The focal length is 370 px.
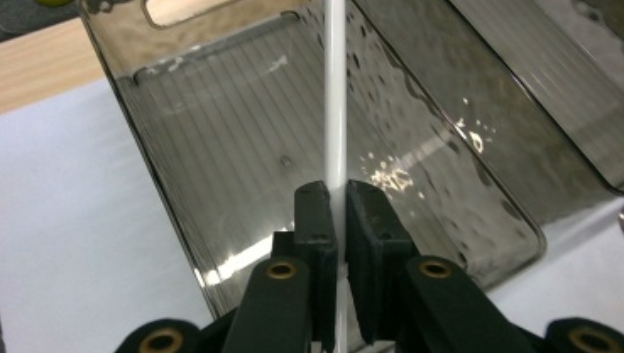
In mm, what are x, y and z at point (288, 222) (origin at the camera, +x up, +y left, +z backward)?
(-31, 16, -248)

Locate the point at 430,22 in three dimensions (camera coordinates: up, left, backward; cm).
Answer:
(10.5, -8.0, -25.3)

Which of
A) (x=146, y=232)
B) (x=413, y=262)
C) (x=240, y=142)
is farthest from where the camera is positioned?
(x=240, y=142)

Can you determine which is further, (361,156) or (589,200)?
(361,156)

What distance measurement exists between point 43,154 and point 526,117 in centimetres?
32.7

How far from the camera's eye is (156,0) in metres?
0.277

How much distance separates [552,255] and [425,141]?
124mm

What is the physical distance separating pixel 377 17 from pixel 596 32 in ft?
0.583

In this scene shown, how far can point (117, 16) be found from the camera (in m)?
0.250

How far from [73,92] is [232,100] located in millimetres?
128

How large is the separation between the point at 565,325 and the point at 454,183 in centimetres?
16.7

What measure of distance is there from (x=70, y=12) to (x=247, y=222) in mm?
1343

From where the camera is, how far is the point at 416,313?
0.063 meters

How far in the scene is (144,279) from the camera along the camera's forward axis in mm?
234

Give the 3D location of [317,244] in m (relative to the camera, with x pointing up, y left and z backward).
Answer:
(-0.014, -0.001, -0.078)

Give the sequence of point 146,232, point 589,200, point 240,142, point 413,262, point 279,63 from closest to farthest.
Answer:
point 413,262 → point 589,200 → point 146,232 → point 240,142 → point 279,63

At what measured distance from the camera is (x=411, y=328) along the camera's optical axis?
0.068 m

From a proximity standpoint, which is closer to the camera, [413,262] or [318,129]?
[413,262]

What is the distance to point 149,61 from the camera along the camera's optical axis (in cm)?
29.6

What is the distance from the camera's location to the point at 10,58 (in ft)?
1.057

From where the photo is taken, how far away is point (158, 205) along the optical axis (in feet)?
0.832

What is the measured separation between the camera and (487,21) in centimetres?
32.9

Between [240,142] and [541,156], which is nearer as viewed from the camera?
[541,156]
